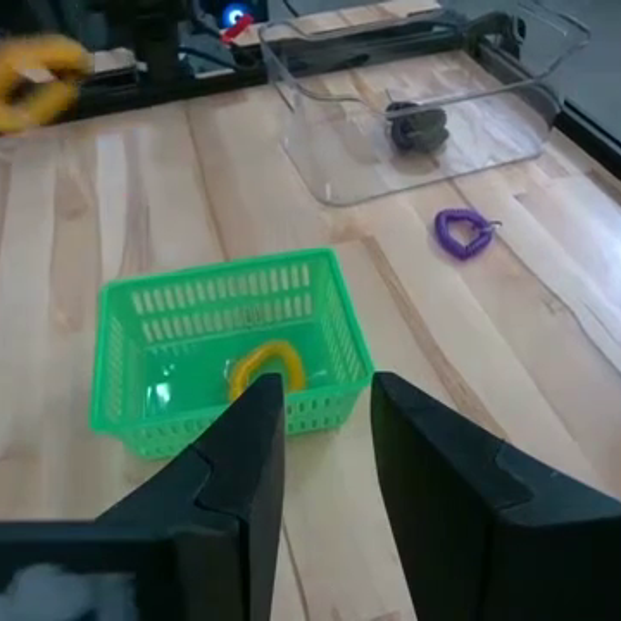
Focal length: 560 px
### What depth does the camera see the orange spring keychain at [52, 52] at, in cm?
24.6 centimetres

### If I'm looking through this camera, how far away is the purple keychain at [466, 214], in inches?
18.2 inches

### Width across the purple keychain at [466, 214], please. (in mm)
47 millimetres

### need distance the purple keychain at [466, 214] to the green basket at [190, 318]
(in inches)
9.5 inches

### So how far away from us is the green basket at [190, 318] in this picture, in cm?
38.3 centimetres

